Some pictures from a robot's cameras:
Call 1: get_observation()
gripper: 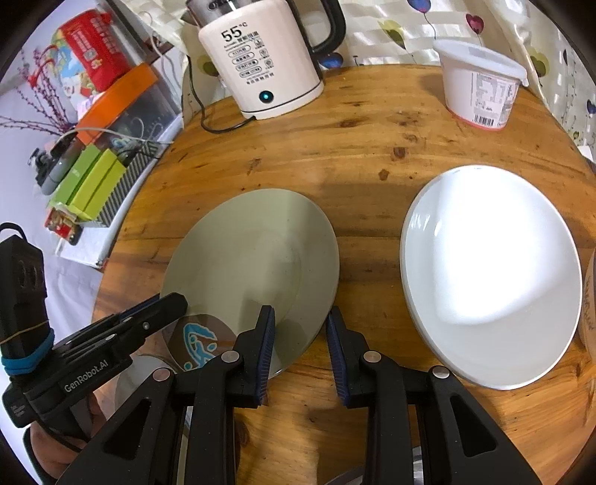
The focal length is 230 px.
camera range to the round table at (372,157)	196 mm
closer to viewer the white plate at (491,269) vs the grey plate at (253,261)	the white plate
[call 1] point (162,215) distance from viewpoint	272 mm
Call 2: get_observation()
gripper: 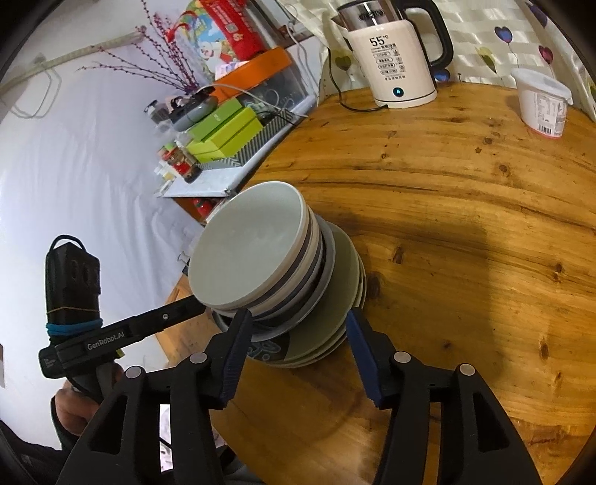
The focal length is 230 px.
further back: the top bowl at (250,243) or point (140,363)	point (140,363)
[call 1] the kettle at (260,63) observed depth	216 mm
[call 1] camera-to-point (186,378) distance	67 mm
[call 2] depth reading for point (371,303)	192 mm
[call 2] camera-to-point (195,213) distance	1097 mm
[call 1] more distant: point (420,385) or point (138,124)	point (138,124)
